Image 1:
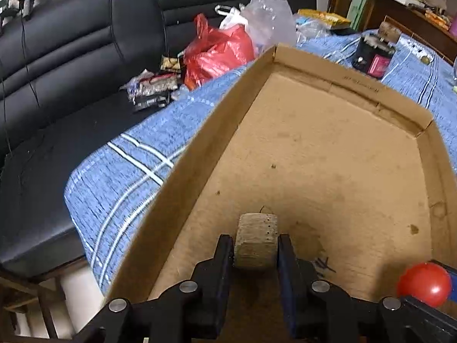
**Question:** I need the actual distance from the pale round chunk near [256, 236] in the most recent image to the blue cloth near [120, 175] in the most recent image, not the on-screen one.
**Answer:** about 11.1 cm

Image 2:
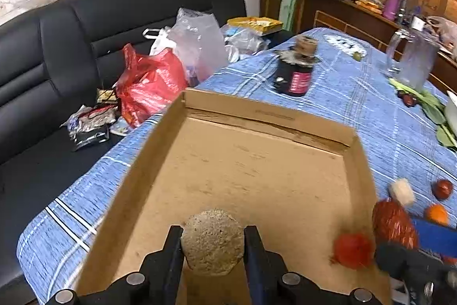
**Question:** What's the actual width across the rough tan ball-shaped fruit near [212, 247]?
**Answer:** about 2.8 cm

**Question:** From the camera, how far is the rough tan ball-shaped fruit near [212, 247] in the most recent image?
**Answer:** about 10.2 cm

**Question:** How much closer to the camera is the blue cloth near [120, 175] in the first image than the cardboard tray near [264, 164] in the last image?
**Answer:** 8.5 cm

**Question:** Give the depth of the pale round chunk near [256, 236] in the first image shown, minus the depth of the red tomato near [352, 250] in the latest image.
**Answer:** -5.0 cm

